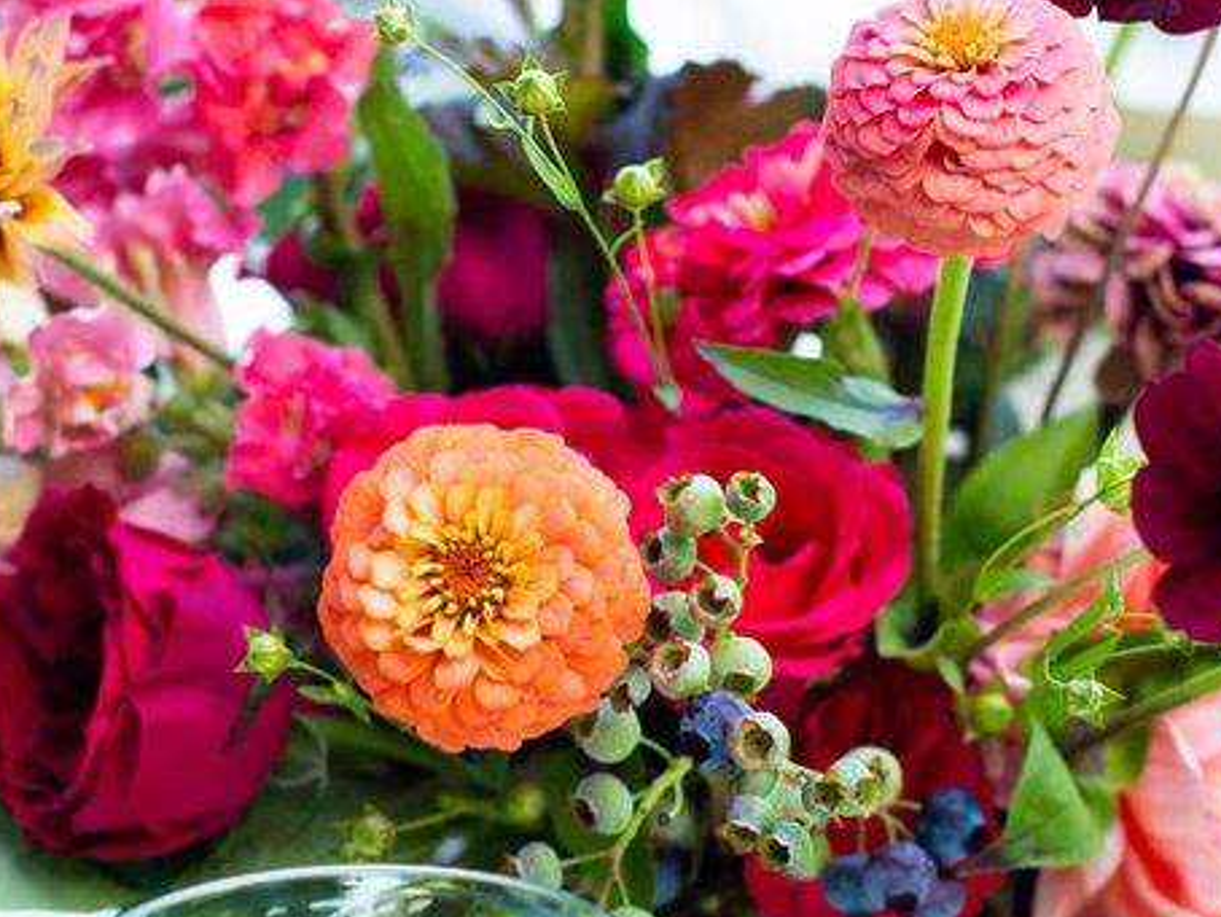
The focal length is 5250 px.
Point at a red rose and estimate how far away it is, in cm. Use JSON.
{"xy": [119, 684], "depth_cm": 89.7}
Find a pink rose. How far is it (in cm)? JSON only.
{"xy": [1206, 856], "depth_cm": 92.6}
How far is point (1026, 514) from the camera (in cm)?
93.0
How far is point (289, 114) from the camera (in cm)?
93.4
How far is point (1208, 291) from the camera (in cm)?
97.3
